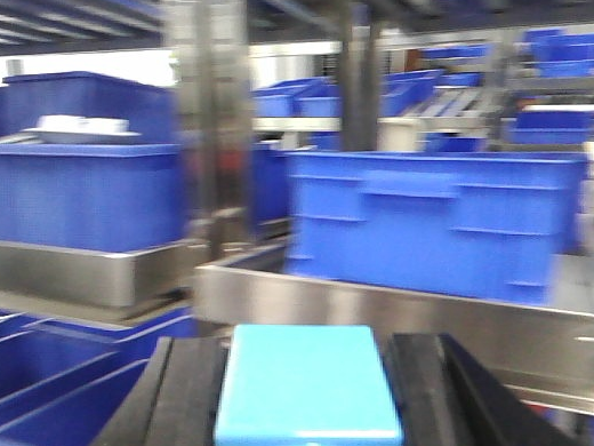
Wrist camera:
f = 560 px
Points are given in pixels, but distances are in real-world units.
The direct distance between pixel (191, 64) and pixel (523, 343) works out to 553 mm.
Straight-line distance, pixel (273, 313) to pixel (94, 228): 279 mm.
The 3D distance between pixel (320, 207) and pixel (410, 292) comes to 157 mm.
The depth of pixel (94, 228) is 779 mm.
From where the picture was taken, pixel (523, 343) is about 590 mm away.
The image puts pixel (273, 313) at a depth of 709 mm.
